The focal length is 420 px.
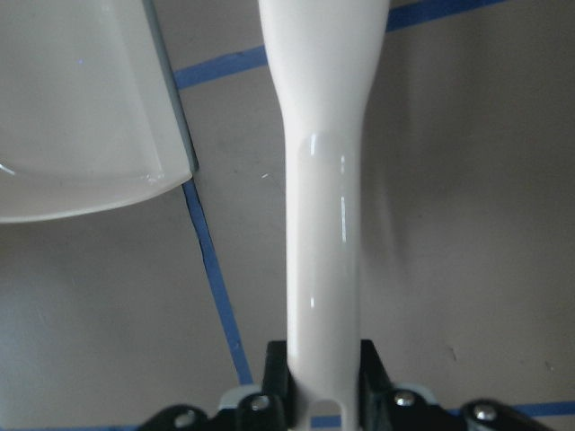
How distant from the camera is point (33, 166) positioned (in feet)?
0.88

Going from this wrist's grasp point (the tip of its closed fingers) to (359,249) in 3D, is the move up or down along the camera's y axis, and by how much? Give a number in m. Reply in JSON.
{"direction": "up", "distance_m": 0.049}

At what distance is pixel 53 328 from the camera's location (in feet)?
1.01

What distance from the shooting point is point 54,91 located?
249mm

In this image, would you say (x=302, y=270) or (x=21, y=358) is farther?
(x=21, y=358)

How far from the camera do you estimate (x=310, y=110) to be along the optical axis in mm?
120

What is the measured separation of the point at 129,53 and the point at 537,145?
225 millimetres

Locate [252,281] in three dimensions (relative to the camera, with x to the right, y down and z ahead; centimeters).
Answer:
(-2.6, 4.4, 26.5)

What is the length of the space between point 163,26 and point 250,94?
60mm

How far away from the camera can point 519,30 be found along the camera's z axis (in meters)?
0.20

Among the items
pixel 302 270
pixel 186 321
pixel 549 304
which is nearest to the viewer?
pixel 302 270

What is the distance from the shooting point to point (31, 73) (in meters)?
0.25

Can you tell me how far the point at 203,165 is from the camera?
9.77 inches

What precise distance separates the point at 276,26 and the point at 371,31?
0.03 m

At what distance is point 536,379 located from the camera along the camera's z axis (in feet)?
0.81

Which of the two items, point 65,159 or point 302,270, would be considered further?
point 65,159

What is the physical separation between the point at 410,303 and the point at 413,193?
68 mm

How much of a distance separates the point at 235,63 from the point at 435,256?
15.5 centimetres

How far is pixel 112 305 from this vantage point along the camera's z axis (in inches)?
11.46

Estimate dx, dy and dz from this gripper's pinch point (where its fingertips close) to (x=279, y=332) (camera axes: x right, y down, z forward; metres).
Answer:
(-0.019, 0.019, 0.113)

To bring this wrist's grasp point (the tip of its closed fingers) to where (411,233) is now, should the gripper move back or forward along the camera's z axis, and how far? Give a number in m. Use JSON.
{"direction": "forward", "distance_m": 0.077}

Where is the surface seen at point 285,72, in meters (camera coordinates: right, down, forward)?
(-0.002, -0.042, 0.124)

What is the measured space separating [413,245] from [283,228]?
0.08 meters

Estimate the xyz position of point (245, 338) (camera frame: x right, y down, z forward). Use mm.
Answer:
(-32, 85, 279)

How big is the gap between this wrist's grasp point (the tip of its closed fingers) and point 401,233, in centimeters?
10.5

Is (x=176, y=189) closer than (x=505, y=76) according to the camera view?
No

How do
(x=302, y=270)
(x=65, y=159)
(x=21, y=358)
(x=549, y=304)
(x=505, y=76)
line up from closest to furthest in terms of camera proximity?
(x=302, y=270)
(x=505, y=76)
(x=549, y=304)
(x=65, y=159)
(x=21, y=358)
